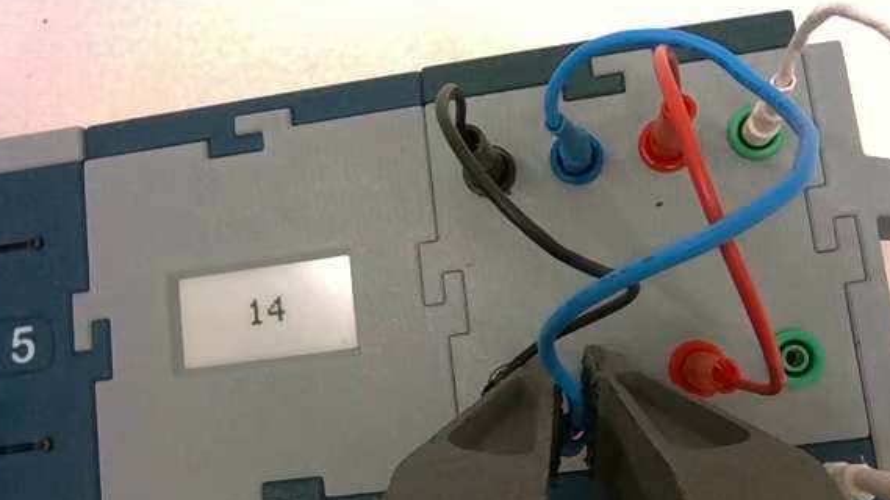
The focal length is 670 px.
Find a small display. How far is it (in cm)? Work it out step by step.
Position in the image: (268, 311)
Edge pixels: (180, 323), (352, 301)
Size in the image = sqrt((352 - 180)^2 + (323 - 301)^2) = 173 px
Actual size ≈ 4.9 cm
Depth = focal length * actual size / size in the image = 670 * 4.9 / 173 = 19.0 cm
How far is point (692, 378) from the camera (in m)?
0.163
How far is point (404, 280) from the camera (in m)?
0.176
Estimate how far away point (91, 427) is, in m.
0.179
